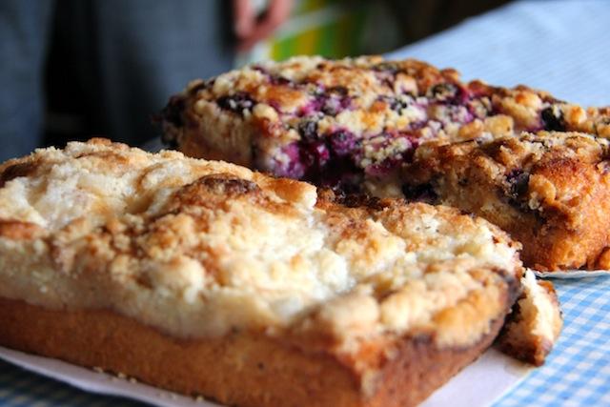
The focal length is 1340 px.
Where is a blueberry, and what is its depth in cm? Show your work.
Location: (236, 102)
Opposite edges: (216, 102), (255, 102)
Size in pixels = 255 − 216 = 39 px
Real size ≈ 1.5 cm
Distance = focal length × real size ÷ size in pixels = 1340 × 1.5 ÷ 39 = 51.5 cm
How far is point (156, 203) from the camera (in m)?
0.407
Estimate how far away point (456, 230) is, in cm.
41.7
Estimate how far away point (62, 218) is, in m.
0.401
